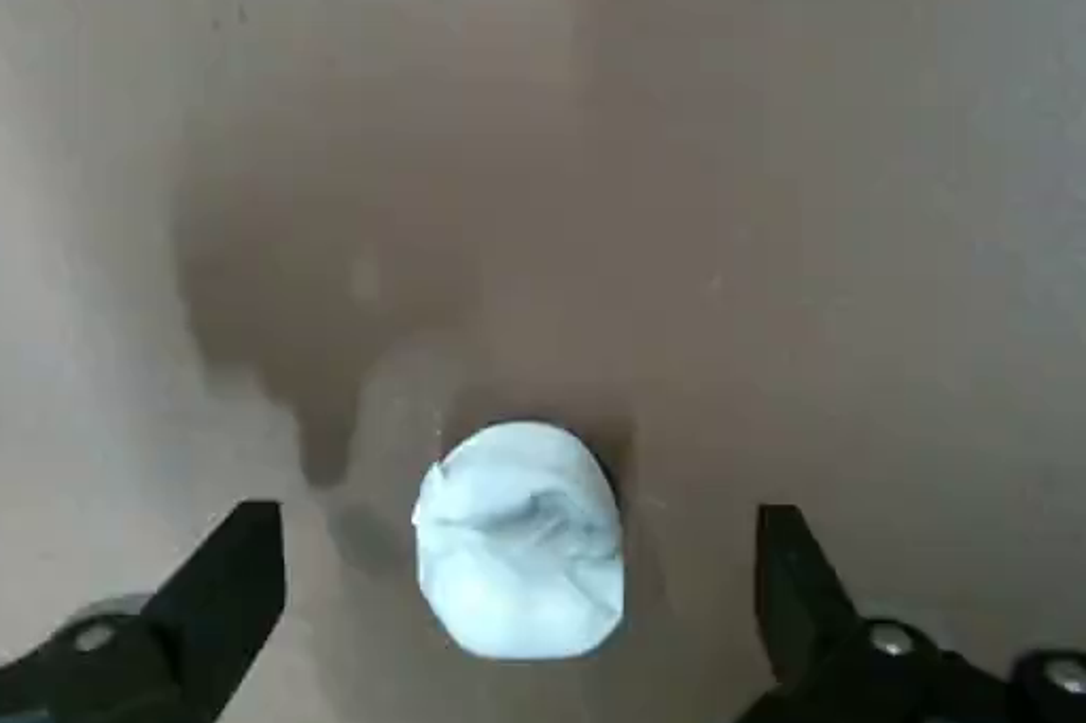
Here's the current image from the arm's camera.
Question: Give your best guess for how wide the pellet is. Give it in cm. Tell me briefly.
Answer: Around 3.8 cm across.

